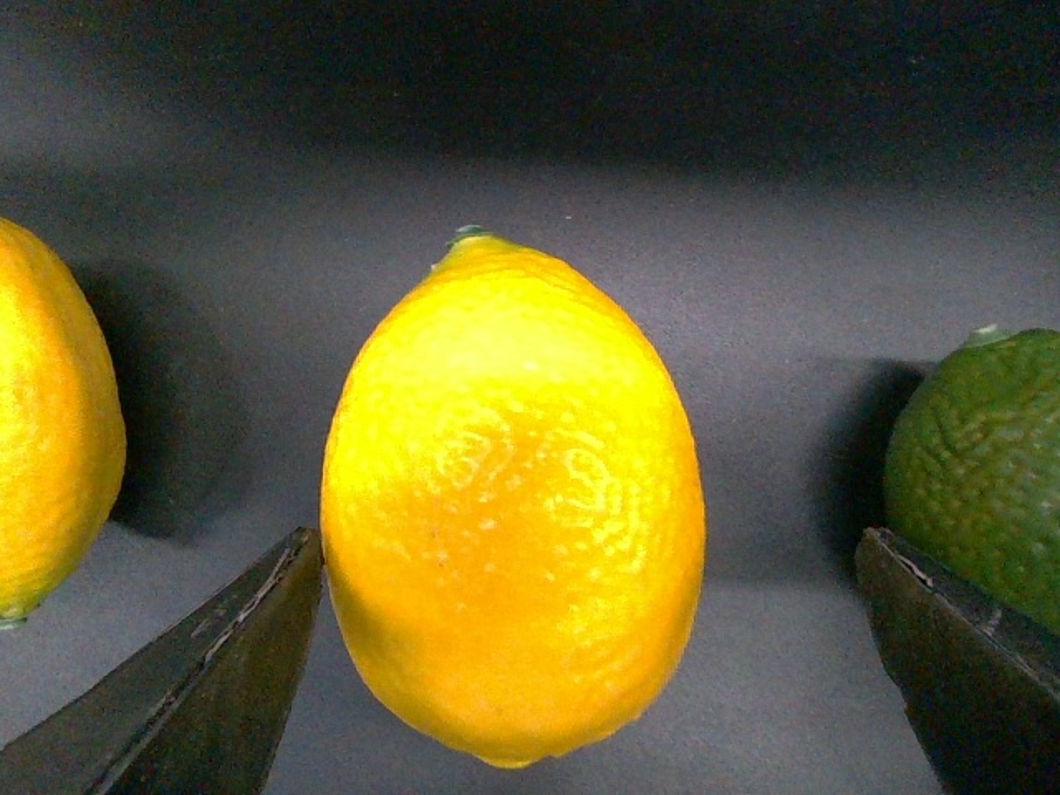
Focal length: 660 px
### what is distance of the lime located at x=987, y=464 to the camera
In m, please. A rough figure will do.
0.11 metres, roughly.

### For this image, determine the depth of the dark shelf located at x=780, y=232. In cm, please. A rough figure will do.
Approximately 15 centimetres.

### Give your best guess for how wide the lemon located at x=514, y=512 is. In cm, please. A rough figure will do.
That'd be about 6 centimetres.

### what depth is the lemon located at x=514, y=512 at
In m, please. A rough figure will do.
0.09 metres or so.

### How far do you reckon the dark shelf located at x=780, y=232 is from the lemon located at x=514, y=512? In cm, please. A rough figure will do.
My estimate is 10 centimetres.

